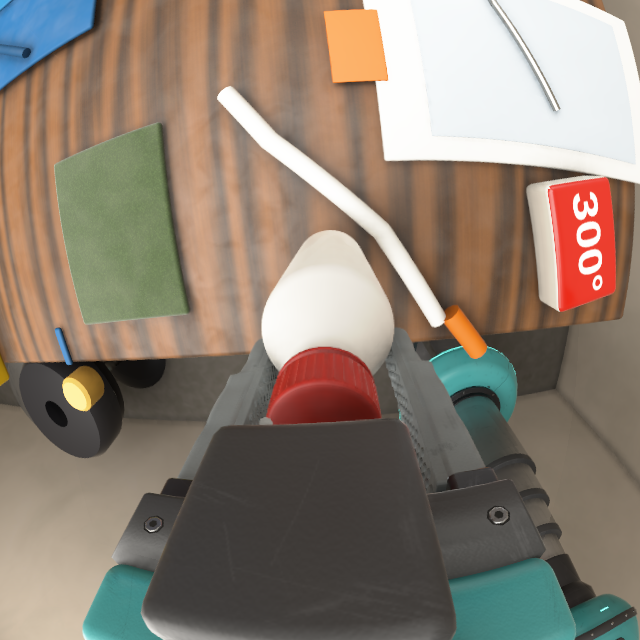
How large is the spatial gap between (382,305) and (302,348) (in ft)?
0.14

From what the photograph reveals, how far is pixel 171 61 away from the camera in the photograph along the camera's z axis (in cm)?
25.6

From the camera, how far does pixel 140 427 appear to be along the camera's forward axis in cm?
129.9

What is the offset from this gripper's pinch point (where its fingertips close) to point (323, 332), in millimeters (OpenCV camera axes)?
(-5, -10, -63)

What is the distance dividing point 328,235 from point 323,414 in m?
0.17

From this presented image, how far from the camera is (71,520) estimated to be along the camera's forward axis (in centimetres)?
76.3

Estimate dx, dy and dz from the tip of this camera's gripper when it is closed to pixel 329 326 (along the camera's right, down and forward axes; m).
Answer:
(-0.003, -0.012, -0.061)

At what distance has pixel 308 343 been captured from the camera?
103 mm

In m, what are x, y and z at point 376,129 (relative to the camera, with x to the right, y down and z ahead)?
(0.056, -0.188, 0.284)

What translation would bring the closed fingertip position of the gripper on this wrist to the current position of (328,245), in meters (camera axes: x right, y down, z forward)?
(-0.001, -0.056, 0.014)

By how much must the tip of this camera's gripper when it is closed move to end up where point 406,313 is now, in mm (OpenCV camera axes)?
(89, -21, 184)

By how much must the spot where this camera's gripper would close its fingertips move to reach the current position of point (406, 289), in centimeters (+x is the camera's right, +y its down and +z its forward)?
(8.6, -4.7, 17.4)

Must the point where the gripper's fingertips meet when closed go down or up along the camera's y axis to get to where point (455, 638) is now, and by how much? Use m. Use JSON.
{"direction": "down", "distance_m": 0.030}

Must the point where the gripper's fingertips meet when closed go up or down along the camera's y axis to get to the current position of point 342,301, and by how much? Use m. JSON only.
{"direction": "up", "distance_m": 0.021}

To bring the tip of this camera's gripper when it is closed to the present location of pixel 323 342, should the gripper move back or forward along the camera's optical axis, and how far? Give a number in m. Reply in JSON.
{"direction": "back", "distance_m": 0.066}

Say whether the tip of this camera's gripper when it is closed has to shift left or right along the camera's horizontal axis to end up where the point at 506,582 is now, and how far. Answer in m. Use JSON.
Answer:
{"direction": "right", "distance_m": 0.023}

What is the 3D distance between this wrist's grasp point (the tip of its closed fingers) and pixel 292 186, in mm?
206

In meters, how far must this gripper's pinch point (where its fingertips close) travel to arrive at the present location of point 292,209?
0.20

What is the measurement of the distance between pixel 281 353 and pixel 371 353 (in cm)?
3.1

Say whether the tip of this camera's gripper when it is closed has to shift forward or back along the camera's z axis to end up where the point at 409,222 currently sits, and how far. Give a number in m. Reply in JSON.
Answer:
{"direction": "forward", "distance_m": 0.149}
